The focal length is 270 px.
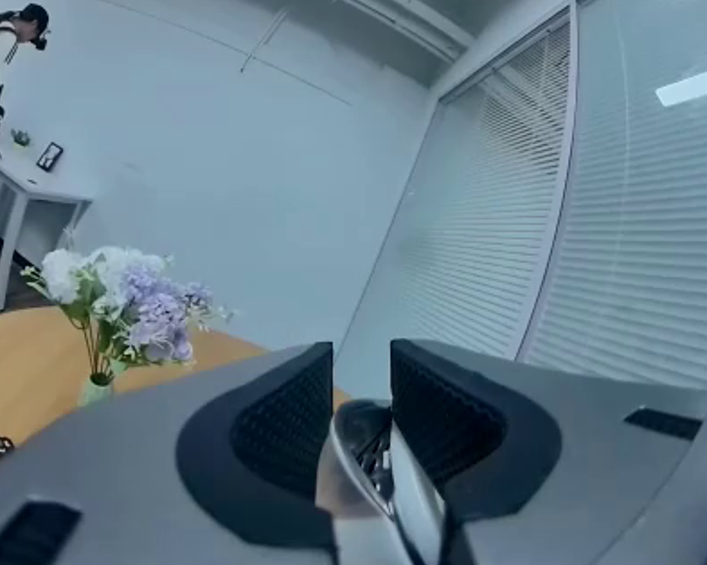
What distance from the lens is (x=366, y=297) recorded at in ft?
5.207

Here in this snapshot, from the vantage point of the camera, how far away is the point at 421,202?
131.6cm

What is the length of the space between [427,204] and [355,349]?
33.60 inches

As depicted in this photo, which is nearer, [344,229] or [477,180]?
[477,180]

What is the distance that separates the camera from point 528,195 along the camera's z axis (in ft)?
2.287

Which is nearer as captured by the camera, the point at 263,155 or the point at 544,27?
the point at 544,27

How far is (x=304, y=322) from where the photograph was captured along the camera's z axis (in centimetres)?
163.4

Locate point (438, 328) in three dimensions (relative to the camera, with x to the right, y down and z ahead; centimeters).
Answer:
(29.2, 16.7, 94.6)

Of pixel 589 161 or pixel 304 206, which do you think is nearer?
pixel 589 161

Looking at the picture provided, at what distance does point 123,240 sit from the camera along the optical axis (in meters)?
1.300

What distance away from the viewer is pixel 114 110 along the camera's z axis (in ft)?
3.610

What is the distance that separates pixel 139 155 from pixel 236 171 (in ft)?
1.994

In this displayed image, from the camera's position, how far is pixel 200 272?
146.2cm

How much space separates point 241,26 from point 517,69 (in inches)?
67.21

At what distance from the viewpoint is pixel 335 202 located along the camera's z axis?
1.551 metres

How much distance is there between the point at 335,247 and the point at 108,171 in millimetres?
1443

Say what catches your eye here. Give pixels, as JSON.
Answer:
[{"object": "kettle", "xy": [371, 472]}]

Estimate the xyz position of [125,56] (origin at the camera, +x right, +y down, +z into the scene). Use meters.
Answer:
(-1.490, -1.306, 1.019)
